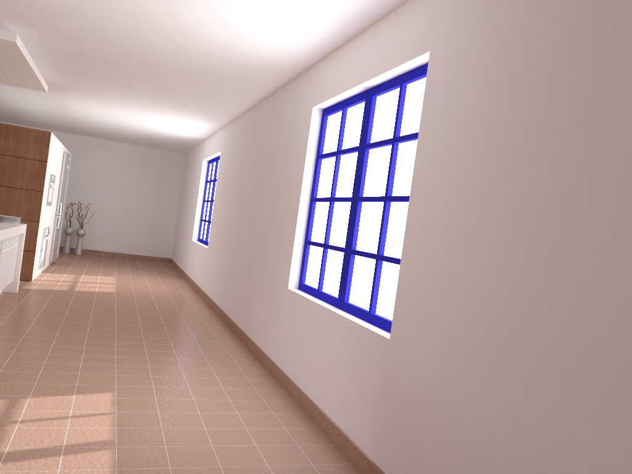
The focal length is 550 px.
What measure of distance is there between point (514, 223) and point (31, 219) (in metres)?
6.88

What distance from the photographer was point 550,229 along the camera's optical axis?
181 centimetres

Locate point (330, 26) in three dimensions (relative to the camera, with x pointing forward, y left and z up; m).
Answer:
(3.51, -0.09, 1.35)

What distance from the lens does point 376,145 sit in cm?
333

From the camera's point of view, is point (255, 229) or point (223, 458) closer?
point (223, 458)

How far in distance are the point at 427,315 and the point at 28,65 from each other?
4631mm

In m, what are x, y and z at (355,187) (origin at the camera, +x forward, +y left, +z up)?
(3.53, -0.26, 0.32)

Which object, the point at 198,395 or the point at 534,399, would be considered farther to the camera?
the point at 198,395

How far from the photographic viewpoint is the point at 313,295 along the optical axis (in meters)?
3.99

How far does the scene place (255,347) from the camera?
493cm

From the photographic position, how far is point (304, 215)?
4308mm

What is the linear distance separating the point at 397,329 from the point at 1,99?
8.05m

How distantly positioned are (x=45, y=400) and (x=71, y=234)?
906cm

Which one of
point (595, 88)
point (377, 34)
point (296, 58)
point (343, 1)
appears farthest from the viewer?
point (296, 58)

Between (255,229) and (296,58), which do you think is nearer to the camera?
(296,58)

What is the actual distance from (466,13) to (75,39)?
11.5 feet

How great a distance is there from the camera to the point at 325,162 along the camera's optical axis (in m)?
4.34

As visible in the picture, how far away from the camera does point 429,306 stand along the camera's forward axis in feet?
7.92

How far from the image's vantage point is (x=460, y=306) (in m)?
2.20

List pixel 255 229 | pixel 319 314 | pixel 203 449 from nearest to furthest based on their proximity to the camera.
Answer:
pixel 203 449 < pixel 319 314 < pixel 255 229

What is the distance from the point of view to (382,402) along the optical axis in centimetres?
270

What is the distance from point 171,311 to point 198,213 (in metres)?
3.42

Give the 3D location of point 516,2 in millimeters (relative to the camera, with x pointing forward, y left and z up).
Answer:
(2111, -775, 906)
